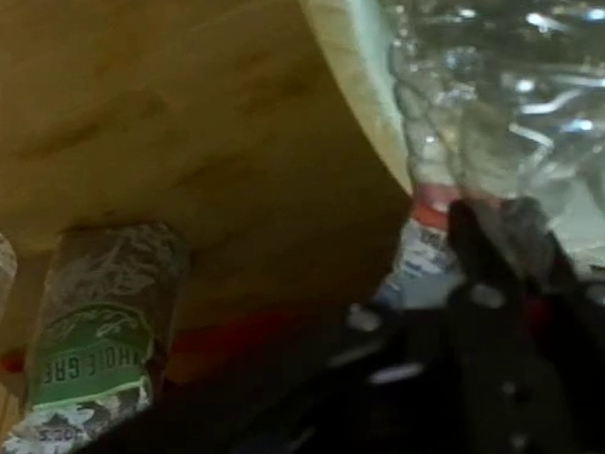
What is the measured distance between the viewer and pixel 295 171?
58.9cm

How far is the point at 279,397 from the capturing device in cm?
10.5

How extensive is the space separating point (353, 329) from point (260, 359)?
13mm

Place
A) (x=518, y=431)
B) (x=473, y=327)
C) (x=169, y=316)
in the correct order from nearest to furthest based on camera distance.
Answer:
(x=518, y=431)
(x=473, y=327)
(x=169, y=316)

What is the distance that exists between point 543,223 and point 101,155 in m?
0.45

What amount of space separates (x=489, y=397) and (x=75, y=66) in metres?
0.47

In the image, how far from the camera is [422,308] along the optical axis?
0.14 metres

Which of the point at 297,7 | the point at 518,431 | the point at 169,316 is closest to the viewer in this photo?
the point at 518,431

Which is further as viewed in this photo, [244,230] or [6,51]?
[244,230]

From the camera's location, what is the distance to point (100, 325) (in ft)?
1.76

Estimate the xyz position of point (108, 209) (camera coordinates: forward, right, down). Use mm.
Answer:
(605, -131, -12)

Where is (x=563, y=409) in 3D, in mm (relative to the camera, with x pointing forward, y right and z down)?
(96, 28, 19)

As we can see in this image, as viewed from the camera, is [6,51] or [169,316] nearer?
[6,51]

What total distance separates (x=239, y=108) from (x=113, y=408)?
0.626 ft

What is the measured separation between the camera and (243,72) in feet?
1.74

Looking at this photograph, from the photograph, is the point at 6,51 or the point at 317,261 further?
the point at 317,261

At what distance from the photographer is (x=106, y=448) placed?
0.320 feet

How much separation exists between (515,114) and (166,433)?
0.12 meters

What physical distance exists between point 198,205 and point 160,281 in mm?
58

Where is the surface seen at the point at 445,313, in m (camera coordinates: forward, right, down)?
(0.126, 0.020, 0.012)

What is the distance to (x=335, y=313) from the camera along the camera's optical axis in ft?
0.40

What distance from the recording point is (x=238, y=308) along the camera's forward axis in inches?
26.89

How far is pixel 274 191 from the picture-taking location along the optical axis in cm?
60.1
